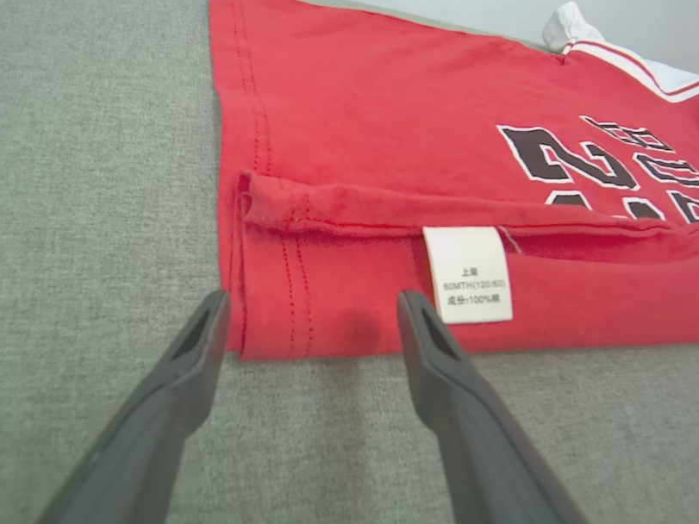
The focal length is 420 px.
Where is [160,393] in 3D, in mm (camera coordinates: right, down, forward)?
(-33, 23, 70)

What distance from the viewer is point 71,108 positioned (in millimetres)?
139

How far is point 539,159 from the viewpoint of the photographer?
0.685 ft

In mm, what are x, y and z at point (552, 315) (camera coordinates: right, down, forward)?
(65, 17, 141)

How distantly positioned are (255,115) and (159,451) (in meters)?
0.126

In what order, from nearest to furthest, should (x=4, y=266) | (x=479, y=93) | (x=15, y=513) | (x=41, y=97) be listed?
(x=15, y=513)
(x=4, y=266)
(x=41, y=97)
(x=479, y=93)

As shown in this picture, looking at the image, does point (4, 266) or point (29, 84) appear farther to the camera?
point (29, 84)

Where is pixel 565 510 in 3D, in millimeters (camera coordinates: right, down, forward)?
(29, 33, 58)

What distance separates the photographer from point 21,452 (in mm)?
83

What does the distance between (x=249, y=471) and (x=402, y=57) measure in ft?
0.711

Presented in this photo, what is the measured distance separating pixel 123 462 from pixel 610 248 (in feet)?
0.613

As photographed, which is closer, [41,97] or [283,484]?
[283,484]

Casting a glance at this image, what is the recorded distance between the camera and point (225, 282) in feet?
0.385

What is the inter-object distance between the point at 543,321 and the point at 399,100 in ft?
0.396

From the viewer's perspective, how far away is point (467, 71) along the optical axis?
0.250 m

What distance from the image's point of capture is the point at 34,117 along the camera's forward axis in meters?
0.131

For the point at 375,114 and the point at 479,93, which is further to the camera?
the point at 479,93

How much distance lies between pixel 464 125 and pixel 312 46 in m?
0.085

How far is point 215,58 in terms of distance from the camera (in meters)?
0.176

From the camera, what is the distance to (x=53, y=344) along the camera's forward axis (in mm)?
96

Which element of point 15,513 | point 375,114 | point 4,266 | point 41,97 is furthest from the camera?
point 375,114

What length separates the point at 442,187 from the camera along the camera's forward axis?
0.172 m

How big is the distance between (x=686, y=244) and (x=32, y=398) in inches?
9.83
